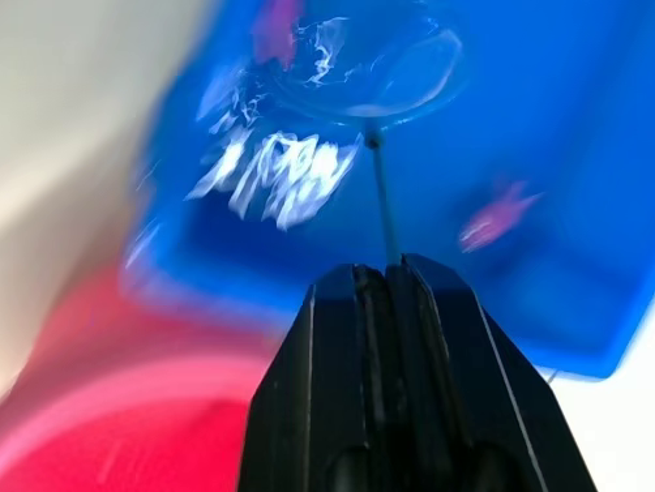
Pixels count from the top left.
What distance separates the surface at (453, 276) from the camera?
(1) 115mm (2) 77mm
2
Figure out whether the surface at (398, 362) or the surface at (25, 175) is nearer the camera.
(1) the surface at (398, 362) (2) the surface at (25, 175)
1
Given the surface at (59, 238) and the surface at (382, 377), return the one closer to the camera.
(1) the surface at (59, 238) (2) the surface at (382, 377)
2
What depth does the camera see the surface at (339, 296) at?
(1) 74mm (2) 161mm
1
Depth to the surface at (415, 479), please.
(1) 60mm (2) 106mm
1
